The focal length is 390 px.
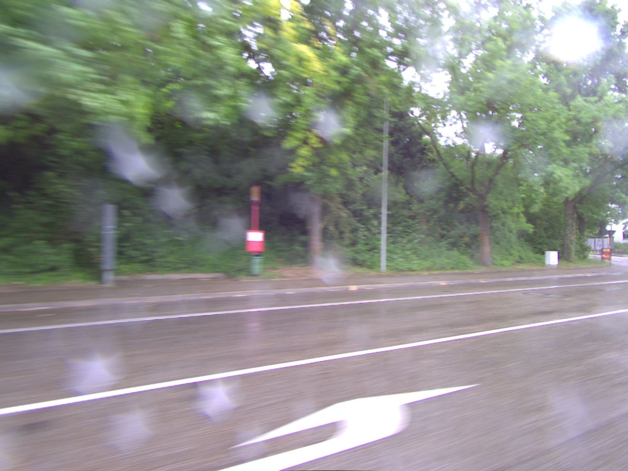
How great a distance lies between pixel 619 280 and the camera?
14.4 m

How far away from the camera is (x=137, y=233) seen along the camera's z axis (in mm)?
14922

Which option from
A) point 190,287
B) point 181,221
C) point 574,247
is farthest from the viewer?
point 574,247

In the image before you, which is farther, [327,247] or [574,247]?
[574,247]

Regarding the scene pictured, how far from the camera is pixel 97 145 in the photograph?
15.8 meters

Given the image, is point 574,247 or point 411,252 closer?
point 411,252

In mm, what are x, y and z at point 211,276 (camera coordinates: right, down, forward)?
(-3790, 1455, 14560)

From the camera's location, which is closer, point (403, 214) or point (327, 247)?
point (327, 247)

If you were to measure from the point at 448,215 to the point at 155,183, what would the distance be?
1762cm

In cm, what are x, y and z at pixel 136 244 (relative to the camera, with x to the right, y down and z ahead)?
(-623, 30, 1384)

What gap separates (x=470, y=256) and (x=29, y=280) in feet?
66.9

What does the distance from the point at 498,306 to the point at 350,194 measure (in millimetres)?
11363

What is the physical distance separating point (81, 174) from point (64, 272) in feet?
13.2

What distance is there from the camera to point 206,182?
1729 cm

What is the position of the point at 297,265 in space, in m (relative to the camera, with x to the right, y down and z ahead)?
(-0.64, 1.17, 15.82)

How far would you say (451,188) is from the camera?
26232mm

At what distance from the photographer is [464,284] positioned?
13091 mm

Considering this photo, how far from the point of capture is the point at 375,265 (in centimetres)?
1747

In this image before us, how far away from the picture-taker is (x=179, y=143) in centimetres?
2033

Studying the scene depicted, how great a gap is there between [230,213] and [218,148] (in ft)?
13.4

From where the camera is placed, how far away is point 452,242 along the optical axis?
23.6 m

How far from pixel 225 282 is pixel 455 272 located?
1031 centimetres

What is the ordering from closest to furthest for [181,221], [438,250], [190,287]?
1. [190,287]
2. [181,221]
3. [438,250]
